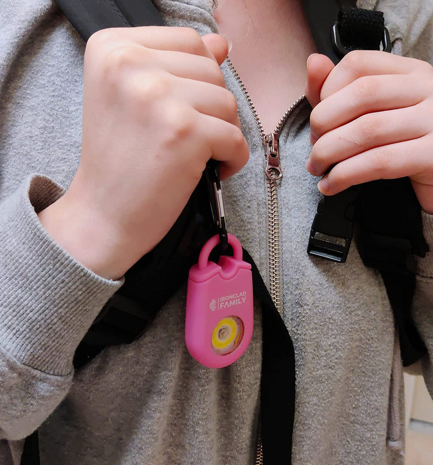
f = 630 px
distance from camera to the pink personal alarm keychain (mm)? Close to 353 mm.
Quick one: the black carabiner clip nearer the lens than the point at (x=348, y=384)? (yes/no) yes
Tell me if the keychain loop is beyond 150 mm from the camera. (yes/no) yes
